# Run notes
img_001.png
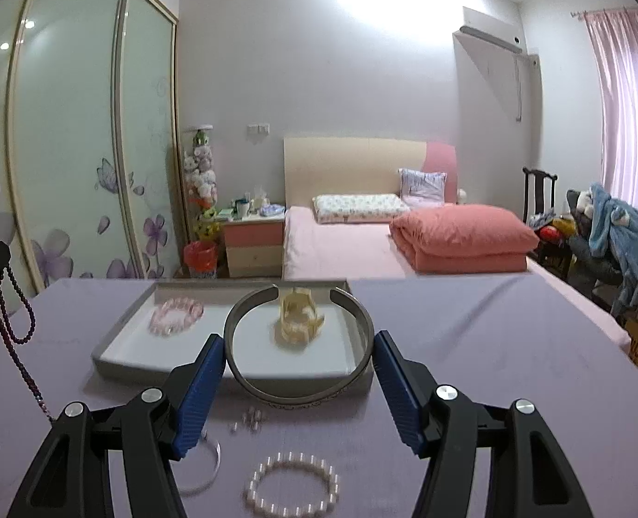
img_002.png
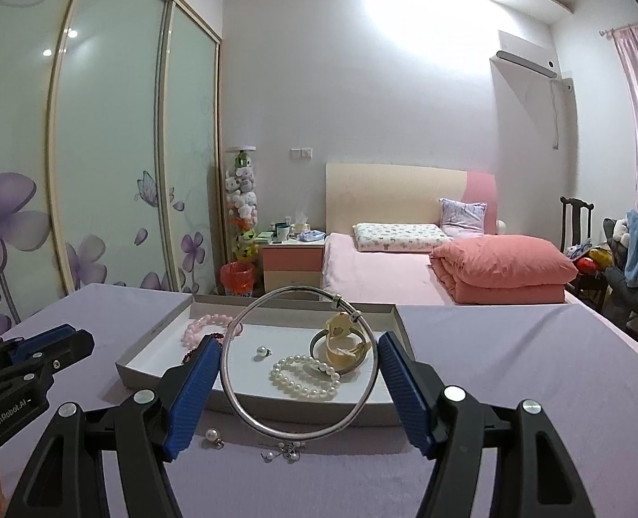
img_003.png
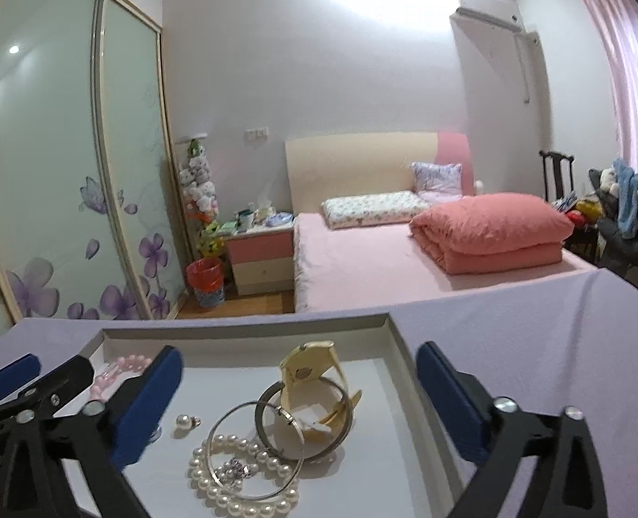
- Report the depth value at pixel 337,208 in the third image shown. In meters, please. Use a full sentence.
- The camera's distance to pixel 337,208 in the third image shown comes out to 1.81 m.
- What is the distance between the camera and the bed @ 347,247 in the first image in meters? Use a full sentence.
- The estimated depth of the bed @ 347,247 in the first image from the camera is 1.53 m.
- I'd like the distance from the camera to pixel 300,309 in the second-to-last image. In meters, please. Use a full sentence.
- The depth at pixel 300,309 in the second-to-last image is 0.43 m.
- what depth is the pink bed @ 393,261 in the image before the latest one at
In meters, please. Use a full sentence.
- Along the camera's viewing axis, the pink bed @ 393,261 in the image before the latest one is 1.69 m out.
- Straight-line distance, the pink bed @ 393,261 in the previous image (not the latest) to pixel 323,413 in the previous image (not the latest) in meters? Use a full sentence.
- A straight line from the pink bed @ 393,261 in the previous image (not the latest) to pixel 323,413 in the previous image (not the latest) would be 1.53 m long.
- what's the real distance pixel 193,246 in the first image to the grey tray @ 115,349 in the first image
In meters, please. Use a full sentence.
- The estimated distance from the grey tray @ 115,349 in the first image to pixel 193,246 in the first image is 1.89 m.
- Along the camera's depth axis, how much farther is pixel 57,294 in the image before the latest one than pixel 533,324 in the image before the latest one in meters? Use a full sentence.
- Measured from the camera, pixel 57,294 in the image before the latest one sits behind pixel 533,324 in the image before the latest one by 0.30 m.
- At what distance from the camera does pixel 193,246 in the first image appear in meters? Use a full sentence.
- Looking through the camera, pixel 193,246 in the first image is about 2.04 m away.
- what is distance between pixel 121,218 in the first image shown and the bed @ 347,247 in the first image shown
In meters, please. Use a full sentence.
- The vector from pixel 121,218 in the first image shown to the bed @ 347,247 in the first image shown has a length of 1.30 m.
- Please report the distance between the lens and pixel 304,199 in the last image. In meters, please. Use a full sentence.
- The picture puts pixel 304,199 in the last image at a depth of 2.07 m.
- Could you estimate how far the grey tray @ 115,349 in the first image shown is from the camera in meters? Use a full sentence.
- Seen from the camera, the grey tray @ 115,349 in the first image shown lies at a depth of 0.30 m.
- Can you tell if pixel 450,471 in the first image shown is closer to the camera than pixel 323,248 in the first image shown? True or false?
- true
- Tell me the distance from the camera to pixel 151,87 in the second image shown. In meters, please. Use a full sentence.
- The distance between the lens and pixel 151,87 in the second image shown is 1.20 m.
